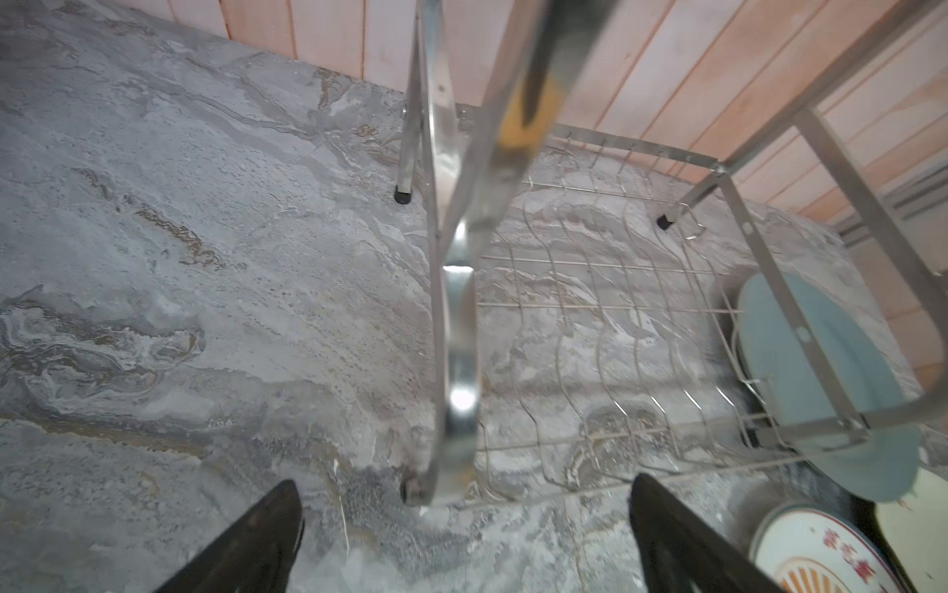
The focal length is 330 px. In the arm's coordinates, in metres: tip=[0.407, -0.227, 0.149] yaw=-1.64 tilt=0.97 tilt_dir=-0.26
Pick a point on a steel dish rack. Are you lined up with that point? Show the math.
Steel dish rack: at (613, 396)
Going straight down, the gripper lands at: (403, 495)
Gap right in the picture ≈ 0.174 m
Gap up in the picture ≈ 0.068 m
Picture right, in the arm's axes = (cos(yaw), sin(yaw)) = (cos(-1.64), sin(-1.64)) = (-0.069, -0.998)
Picture up, in the arm's axes = (-sin(yaw), cos(yaw)) = (0.998, -0.069)
Move = gap right * picture right + gap up * picture up = 0.174 * (-0.069, -0.998) + 0.068 * (0.998, -0.069) = (0.056, -0.178) m
New position = tip + move = (0.407, -0.227) + (0.056, -0.178) = (0.463, -0.405) m
Length of the move = sqrt(0.056^2 + (-0.178)^2) = 0.187 m
Lined up (within 0.02 m)? 0.187 >= 0.02, so no
